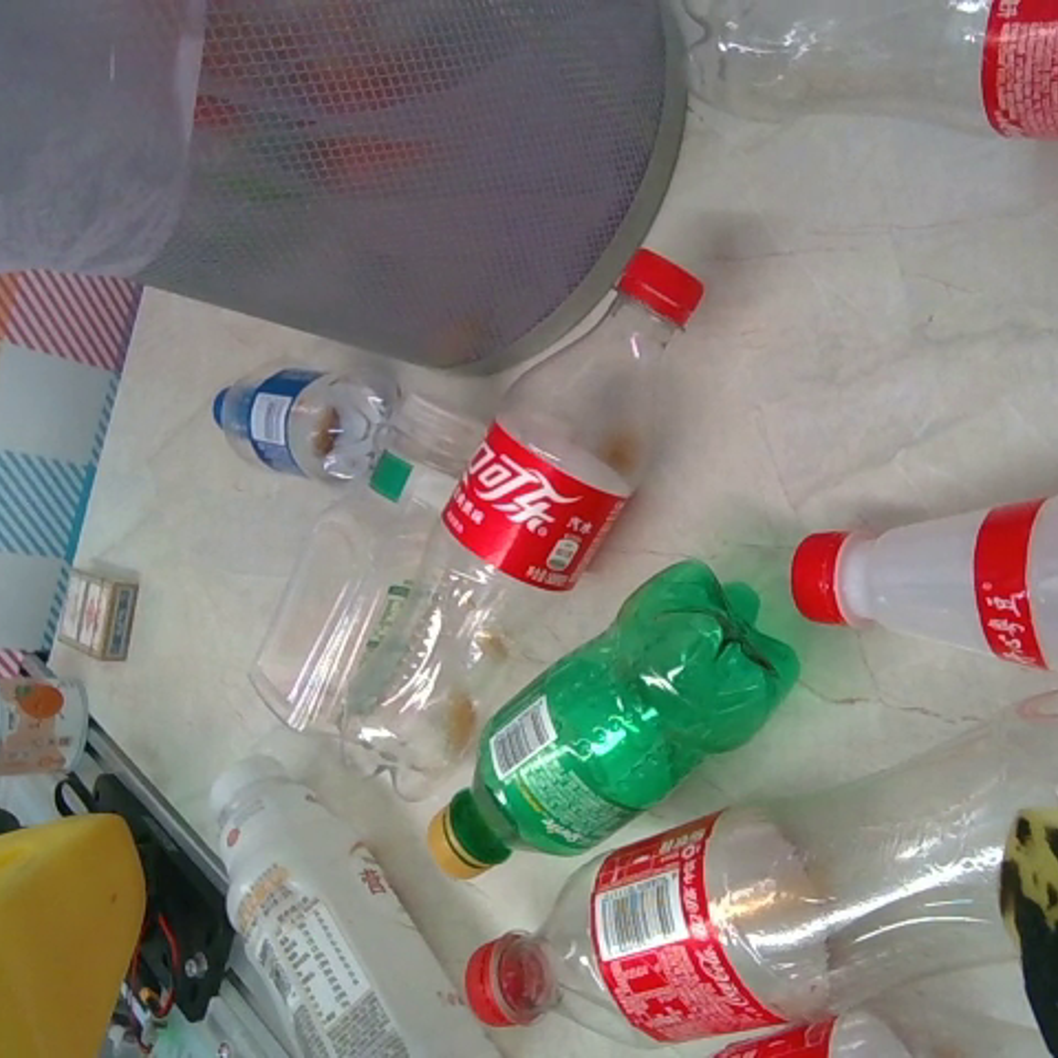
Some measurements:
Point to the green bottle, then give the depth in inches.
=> x=620, y=717, 11.0 in
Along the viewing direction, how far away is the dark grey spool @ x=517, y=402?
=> I can't answer that: there isn't a dark grey spool in the photo.
